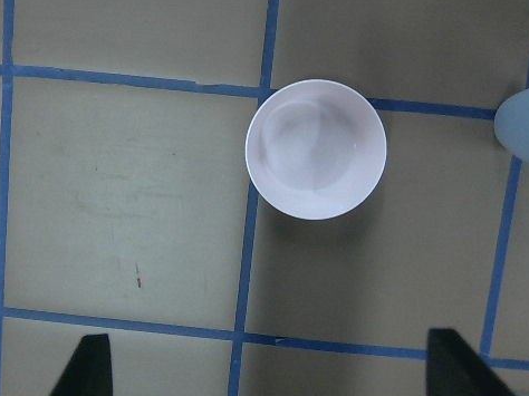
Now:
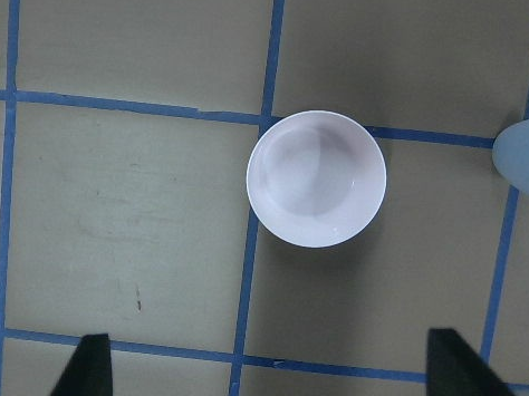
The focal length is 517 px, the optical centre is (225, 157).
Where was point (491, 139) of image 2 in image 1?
[492, 111]
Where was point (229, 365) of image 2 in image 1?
[230, 343]
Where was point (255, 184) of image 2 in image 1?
[254, 158]
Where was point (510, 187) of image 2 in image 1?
[512, 158]
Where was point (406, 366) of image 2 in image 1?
[408, 343]
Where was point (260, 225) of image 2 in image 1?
[260, 199]
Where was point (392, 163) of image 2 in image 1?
[393, 135]
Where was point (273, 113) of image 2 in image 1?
[272, 85]
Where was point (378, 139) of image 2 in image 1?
[379, 111]
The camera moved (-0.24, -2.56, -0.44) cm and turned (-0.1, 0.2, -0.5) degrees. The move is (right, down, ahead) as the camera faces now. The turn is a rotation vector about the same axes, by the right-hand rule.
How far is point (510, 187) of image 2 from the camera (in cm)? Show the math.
In image 1: (512, 158)
Lens distortion: small
Without the rotation = (512, 158) rotated by (0.1, -0.2, 0.5) degrees = (510, 160)
Shift in y = 160 - 187 = -27 px
Pixels from centre = 160 - 157 = 3 px
Depth = (focal length × move down - pixels from centre × move ahead) / shift = (517 × (-2.56) - 3 × (-0.44)) / (-27) = (-1323.52 - (-1.32)) / (-27) = -1322.2 / (-27) = 49.0 cm
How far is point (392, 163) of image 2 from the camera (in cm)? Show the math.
In image 1: (393, 135)
Lens distortion: small
Without the rotation = (393, 135) rotated by (0.1, -0.2, 0.5) degrees = (391, 136)
Shift in y = 136 - 163 = -27 px
Pixels from centre = 136 - 157 = -21 px
Depth = (focal length × move down - pixels from centre × move ahead) / shift = (517 × (-2.56) - (-21) × (-0.44)) / (-27) = (-1323.52 - 9.24) / (-27) = -1332.76 / (-27) = 49.4 cm
